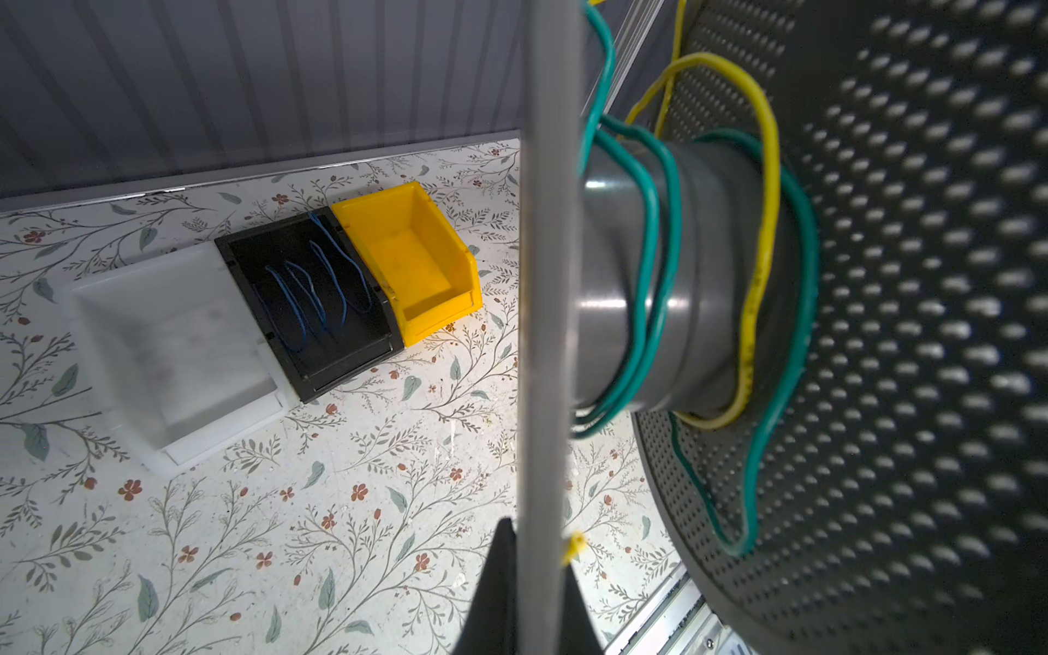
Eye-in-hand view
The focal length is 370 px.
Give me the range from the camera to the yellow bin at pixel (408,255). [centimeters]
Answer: Around 53.9 centimeters.
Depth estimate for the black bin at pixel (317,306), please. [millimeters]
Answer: It's about 462 millimeters away.
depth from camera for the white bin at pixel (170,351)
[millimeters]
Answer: Its depth is about 395 millimeters.
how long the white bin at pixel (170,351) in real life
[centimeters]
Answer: Roughly 18.4 centimeters.
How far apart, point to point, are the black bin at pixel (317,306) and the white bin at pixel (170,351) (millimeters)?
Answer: They're about 147 millimeters apart.
